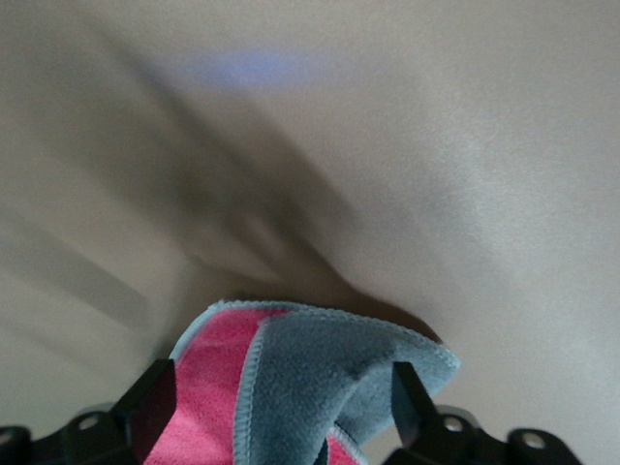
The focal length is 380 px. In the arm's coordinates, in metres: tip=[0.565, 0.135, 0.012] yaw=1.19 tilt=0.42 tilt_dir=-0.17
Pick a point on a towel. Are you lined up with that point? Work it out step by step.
Towel: at (291, 379)
Spot straight below the gripper: (287, 370)
Gap right in the image: about 0.002 m
Gap up in the image: about 0.017 m (measured in the arm's xy plane; from this camera angle, the point appears below the landing spot)
Image right, in the arm's axes = (cos(yaw), sin(yaw)) = (cos(1.19), sin(1.19)) = (0.372, 0.928)
Image up, in the arm's axes = (-sin(yaw), cos(yaw)) = (-0.928, 0.372)
Move = gap right * image right + gap up * image up = 0.002 * (0.372, 0.928) + 0.017 * (-0.928, 0.372) = (-0.015, 0.008) m
Goal = tip + move = (0.565, 0.135) + (-0.015, 0.008) = (0.550, 0.143) m
Length of the move = sqrt((-0.015)^2 + 0.008^2) = 0.017 m
Lined up (within 0.02 m)? 0.017 < 0.02, so yes
